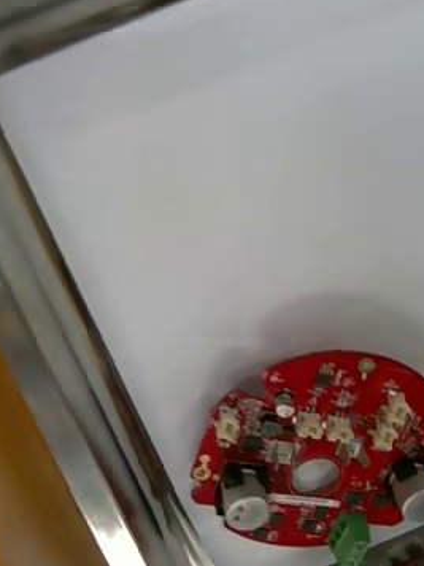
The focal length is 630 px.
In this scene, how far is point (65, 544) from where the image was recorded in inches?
8.75

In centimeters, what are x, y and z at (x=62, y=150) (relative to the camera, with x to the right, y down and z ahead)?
(-4.4, -3.9, 18.6)

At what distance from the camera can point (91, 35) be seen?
180mm

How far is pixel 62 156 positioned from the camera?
187 mm

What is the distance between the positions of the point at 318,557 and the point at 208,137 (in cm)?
16.7

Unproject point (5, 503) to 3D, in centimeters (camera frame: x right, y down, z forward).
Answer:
(-7.3, 7.8, 21.4)

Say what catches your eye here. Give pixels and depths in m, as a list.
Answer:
- round red circuit board (316, 447): 0.217 m
- white-lined metal tray (8, 321): 0.169 m

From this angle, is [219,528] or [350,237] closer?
[350,237]

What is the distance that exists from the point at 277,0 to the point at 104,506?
0.161 meters

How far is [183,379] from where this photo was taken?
0.696 feet

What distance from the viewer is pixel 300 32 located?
0.190 meters

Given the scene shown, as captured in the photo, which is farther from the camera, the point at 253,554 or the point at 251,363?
the point at 253,554

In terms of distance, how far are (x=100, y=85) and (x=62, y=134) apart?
18mm

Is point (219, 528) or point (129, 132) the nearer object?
point (129, 132)

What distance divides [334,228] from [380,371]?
0.050 m

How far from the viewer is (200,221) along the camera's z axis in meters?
0.199

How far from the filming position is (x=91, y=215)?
0.632 ft

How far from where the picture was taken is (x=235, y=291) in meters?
0.207
